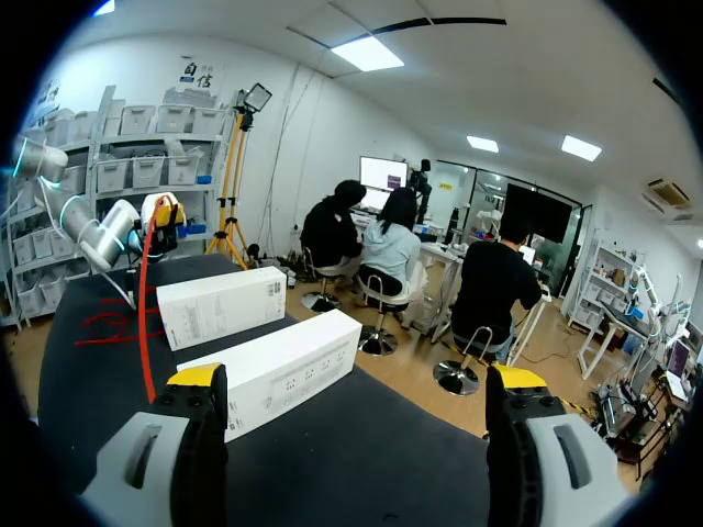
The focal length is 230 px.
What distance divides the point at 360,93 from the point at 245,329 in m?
3.79

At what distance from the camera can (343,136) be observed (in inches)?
118.76

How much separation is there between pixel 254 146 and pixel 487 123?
10.896ft

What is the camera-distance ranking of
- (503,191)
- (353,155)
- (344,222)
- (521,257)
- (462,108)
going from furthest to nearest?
(503,191), (353,155), (462,108), (344,222), (521,257)

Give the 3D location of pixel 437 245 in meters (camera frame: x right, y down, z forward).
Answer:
(0.682, -0.195, 1.878)

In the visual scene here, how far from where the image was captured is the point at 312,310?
80.88 inches

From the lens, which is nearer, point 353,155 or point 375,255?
point 375,255

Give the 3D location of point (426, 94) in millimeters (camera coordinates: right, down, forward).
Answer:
(960, -2398, 2436)

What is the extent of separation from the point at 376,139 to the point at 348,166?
816 mm

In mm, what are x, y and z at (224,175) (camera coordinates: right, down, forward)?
(-1158, -814, 1666)

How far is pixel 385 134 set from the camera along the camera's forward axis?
366.8 centimetres

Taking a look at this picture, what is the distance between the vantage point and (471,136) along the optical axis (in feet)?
11.36

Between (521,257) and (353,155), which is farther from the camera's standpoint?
(353,155)

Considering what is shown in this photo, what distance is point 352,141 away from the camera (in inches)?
125.22

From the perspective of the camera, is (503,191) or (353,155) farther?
(503,191)

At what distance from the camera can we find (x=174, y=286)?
33.2 centimetres

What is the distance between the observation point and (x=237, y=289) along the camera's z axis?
1.312ft

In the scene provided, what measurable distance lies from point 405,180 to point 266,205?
1.62m

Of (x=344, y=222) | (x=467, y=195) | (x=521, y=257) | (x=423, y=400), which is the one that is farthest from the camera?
(x=467, y=195)

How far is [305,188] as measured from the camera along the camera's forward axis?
2.90m

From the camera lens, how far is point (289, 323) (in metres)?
0.50

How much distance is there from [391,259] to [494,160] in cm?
492.2

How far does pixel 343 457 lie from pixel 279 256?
2931mm
